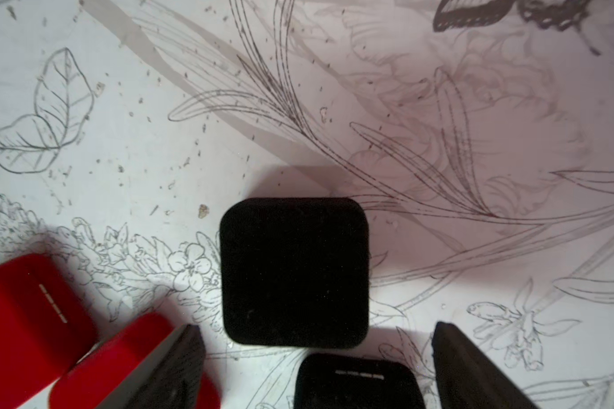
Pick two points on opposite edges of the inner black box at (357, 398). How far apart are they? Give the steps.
Physical size: about 5.3 cm
Edges: (294, 398), (423, 398)
Size in the image = 423 - 294 = 129 px
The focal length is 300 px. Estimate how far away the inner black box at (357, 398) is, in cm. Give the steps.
Distance from the camera = focal length * physical size / size in the image = 300 * 5.3 / 129 = 12.3 cm
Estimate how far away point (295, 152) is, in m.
0.135
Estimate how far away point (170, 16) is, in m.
0.134
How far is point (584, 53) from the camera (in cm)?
12.3
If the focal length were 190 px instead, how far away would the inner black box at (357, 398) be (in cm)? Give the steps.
Distance from the camera = focal length * physical size / size in the image = 190 * 5.3 / 129 = 7.8 cm
